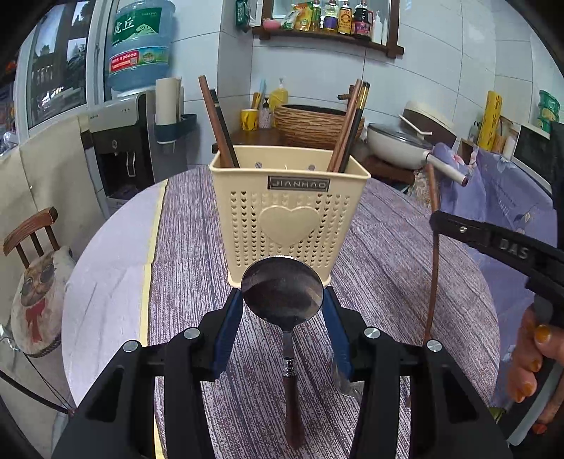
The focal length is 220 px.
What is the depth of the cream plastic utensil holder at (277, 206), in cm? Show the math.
Physical size ≈ 12.8 cm
Edges: (219, 217), (354, 213)
Size in pixels = √((354 − 219)² + (217 − 213)²) = 135 px
Distance from the camera = focal length × physical size ÷ size in pixels = 220 × 12.8 ÷ 135 = 20.9 cm
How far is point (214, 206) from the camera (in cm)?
39.7
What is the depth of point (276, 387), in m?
0.17
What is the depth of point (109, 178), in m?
0.67
